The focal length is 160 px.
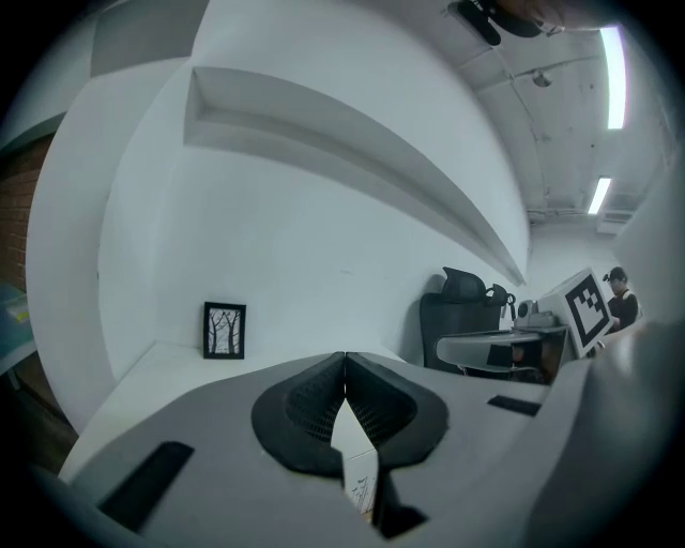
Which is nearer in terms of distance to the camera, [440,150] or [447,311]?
[440,150]

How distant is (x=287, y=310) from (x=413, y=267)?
1.829ft

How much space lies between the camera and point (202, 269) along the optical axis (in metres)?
0.344

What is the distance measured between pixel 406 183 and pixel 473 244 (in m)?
0.833

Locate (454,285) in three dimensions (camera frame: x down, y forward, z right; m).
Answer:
(0.059, 0.694, 0.537)

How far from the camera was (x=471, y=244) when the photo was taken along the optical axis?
1.008m

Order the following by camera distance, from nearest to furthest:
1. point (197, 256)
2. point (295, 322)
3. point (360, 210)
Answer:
point (197, 256) → point (295, 322) → point (360, 210)

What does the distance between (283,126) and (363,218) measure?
1.344ft

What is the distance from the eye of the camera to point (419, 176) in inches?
22.87

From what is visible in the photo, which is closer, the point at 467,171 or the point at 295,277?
the point at 295,277

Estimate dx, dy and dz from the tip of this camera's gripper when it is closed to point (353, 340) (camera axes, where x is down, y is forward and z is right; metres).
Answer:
(0.202, 0.470, 0.030)

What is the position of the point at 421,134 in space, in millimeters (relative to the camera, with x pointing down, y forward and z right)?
(-496, 438, 277)

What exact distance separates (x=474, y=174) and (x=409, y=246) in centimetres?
59.9

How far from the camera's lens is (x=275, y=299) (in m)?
0.442

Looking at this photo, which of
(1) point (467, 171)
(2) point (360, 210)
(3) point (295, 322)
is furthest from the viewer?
(1) point (467, 171)

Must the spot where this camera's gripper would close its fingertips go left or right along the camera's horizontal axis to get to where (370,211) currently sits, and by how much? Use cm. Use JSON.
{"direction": "right", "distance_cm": 9.2}

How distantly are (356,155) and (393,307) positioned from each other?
0.618 metres

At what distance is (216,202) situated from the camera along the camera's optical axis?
0.344 m

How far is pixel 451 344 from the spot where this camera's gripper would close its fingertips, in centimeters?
10.4

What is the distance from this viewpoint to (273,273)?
1.425 ft

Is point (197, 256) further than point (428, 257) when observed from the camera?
No

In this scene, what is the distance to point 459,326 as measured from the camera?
2.411 ft

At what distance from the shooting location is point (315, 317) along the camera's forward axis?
50.2cm

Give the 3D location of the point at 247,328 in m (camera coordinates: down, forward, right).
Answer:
(0.157, 0.407, -0.272)

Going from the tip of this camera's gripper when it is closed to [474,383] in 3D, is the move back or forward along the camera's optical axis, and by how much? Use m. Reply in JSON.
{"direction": "back", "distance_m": 0.062}

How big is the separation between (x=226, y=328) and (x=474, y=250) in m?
1.521

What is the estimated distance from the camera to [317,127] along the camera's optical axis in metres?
0.413
